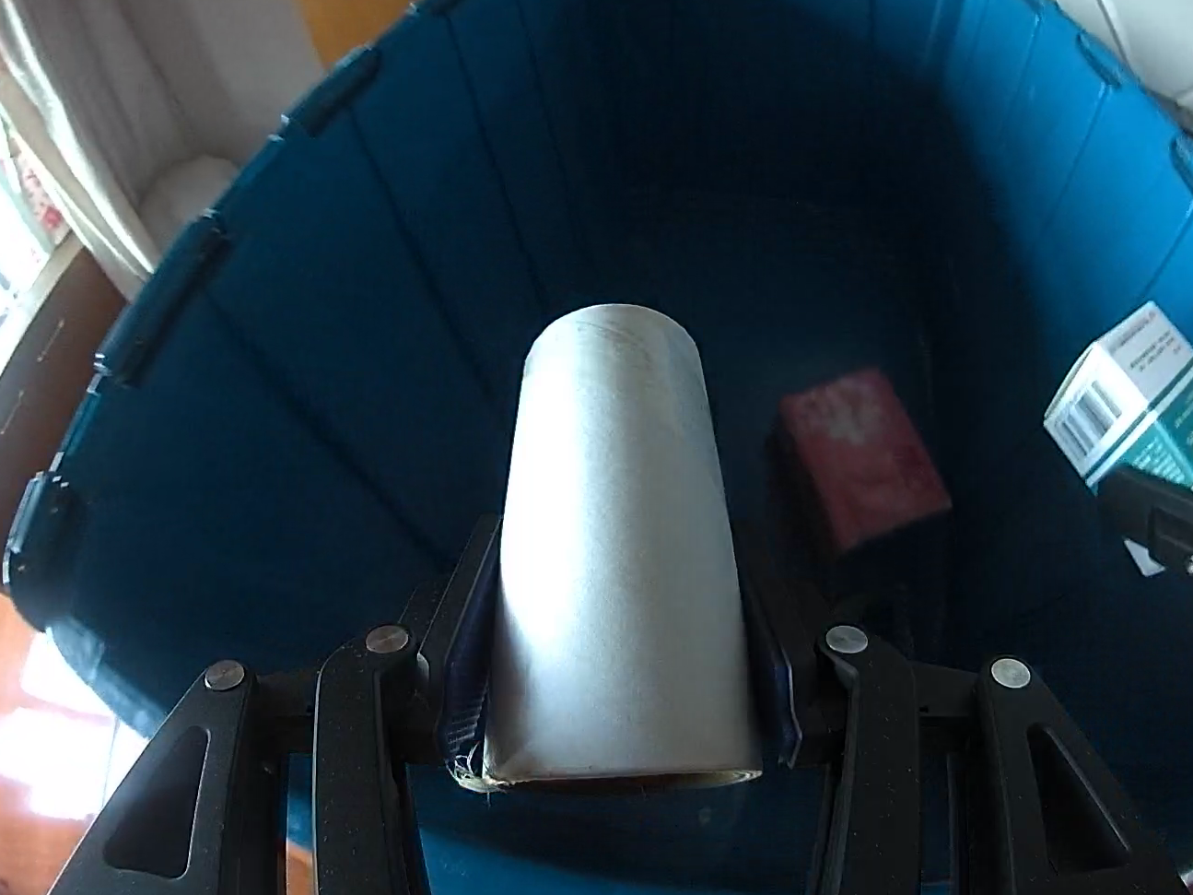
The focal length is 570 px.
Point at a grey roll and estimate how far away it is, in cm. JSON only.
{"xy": [621, 518], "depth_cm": 9.5}
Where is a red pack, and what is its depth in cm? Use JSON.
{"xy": [860, 463], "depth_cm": 34.2}
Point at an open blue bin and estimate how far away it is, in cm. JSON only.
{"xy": [280, 269], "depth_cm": 17.3}
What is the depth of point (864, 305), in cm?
47.4
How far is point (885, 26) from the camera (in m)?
0.387
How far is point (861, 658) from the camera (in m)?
0.070
